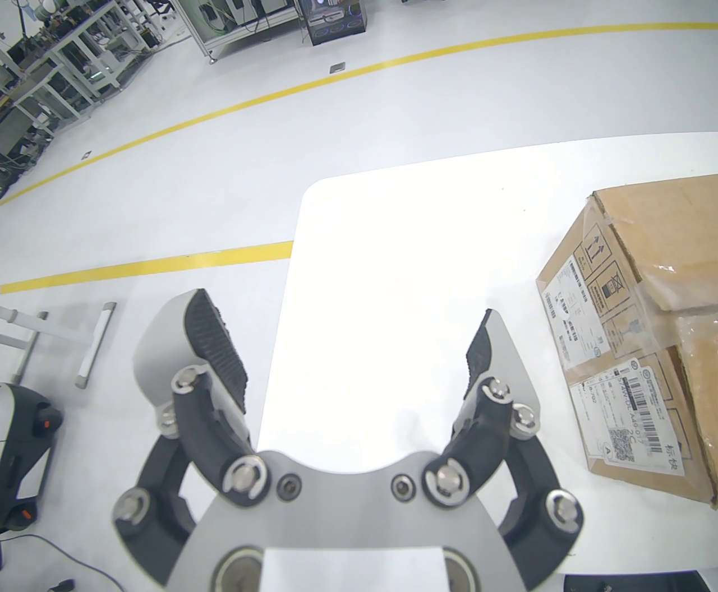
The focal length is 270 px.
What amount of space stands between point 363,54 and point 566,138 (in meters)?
1.549

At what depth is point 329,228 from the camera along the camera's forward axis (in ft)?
1.626

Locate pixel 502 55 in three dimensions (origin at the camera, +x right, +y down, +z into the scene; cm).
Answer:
(92.3, -146.1, 149.9)

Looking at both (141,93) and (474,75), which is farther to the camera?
(141,93)

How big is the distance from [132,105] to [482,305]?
395.2 cm

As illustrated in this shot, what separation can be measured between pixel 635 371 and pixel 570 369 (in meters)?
0.105

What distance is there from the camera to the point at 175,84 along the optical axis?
8.310 feet

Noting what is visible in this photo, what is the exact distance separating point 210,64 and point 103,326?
8.875 feet

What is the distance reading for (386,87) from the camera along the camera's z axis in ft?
5.369

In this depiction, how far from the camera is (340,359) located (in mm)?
390

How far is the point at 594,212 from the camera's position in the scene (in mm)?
221

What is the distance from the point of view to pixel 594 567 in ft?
0.748

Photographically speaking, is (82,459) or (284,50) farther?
(284,50)

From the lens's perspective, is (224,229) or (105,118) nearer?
(224,229)

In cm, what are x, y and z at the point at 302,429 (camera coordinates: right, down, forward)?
(-6.5, 18.0, 36.2)

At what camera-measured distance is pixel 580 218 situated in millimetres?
242

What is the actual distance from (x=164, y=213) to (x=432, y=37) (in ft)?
7.141

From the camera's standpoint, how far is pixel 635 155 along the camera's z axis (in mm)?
391

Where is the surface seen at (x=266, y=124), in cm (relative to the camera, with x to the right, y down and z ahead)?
(-56.9, -118.6, 179.9)

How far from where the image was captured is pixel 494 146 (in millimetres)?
1242

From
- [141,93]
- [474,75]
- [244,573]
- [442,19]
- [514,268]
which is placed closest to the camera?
[244,573]

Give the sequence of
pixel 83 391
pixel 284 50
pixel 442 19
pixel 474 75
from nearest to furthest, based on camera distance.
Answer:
pixel 83 391 < pixel 474 75 < pixel 442 19 < pixel 284 50

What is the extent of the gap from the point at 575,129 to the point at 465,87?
639 millimetres
